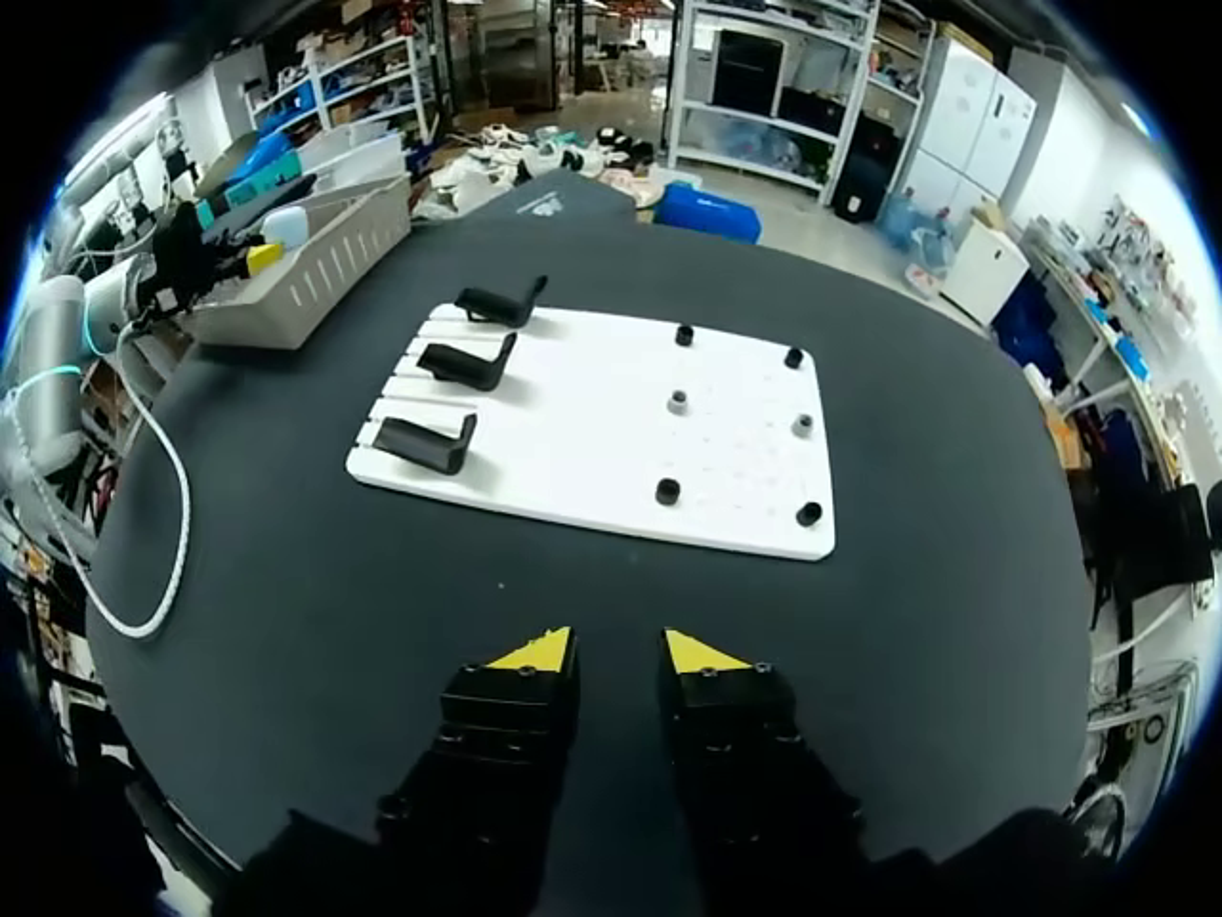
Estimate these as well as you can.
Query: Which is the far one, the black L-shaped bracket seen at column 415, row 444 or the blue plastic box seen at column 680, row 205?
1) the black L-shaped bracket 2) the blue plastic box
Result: 2
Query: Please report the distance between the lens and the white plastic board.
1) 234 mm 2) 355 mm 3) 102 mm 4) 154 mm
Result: 1
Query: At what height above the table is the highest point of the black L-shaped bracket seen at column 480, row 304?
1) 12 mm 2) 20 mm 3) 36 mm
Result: 3
